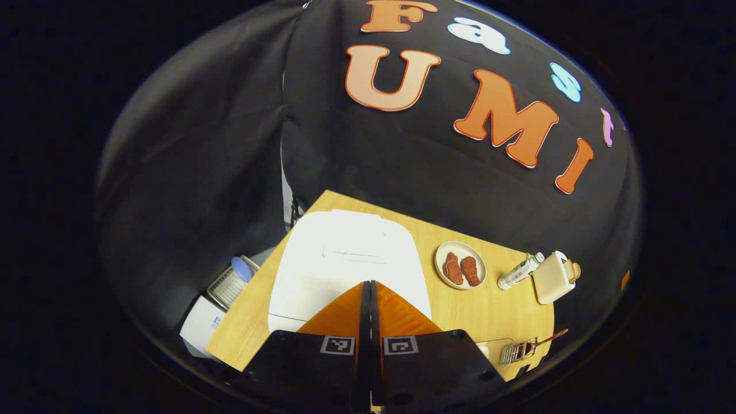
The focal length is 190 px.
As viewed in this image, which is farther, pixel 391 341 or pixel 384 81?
pixel 384 81

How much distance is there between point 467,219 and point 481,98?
532 mm

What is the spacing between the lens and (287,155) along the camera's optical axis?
31.76 inches

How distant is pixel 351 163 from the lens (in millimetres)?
751

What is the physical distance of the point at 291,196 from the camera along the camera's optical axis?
1014 mm

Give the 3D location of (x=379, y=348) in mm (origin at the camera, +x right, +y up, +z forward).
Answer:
(5, -74, 63)

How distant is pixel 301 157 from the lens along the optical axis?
32.12 inches

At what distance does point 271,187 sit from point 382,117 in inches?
25.42

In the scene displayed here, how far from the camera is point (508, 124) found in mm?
403

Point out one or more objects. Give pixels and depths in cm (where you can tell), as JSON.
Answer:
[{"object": "rice cooker", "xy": [347, 269]}, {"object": "chopstick holder", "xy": [552, 276]}, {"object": "table", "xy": [494, 310], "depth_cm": 39.2}]

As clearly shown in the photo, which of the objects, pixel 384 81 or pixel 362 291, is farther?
pixel 384 81

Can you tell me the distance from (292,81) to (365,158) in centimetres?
50.9

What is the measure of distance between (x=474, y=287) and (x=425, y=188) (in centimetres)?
44.5

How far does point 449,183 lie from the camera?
62.5cm

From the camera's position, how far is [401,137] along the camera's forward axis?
600 mm

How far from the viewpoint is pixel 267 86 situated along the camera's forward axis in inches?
18.52

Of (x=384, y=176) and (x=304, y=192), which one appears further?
(x=304, y=192)

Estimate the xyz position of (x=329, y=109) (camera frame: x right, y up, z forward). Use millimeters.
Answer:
(-157, 457, 630)
